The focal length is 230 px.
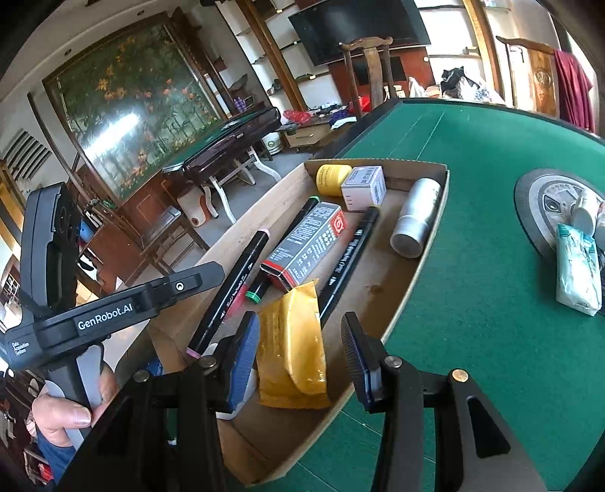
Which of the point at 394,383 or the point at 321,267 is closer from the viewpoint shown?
the point at 394,383

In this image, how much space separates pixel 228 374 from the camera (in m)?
0.072

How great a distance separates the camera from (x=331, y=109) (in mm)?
2202

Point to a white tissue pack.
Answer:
[577,269]

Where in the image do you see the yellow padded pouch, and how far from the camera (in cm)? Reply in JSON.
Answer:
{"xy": [291, 348], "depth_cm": 12.4}

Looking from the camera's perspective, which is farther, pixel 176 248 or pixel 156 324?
pixel 176 248

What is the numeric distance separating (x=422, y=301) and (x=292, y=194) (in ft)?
0.728

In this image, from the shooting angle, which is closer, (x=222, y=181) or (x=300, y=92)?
(x=222, y=181)

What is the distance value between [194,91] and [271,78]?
1.047 meters

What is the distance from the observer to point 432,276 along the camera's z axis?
0.168 metres

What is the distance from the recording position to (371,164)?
0.251m

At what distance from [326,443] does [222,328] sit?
139 millimetres

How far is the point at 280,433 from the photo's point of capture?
0.427 feet

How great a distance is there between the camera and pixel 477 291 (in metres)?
0.141

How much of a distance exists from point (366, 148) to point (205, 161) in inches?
51.17

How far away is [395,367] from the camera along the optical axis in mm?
71

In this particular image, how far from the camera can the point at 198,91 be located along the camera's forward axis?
2.343 meters

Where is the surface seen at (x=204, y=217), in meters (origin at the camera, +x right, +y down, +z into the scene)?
(-1.022, -0.418, 2.322)

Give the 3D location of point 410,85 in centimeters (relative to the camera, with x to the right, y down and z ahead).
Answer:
(85.3, -132.6, 130.2)
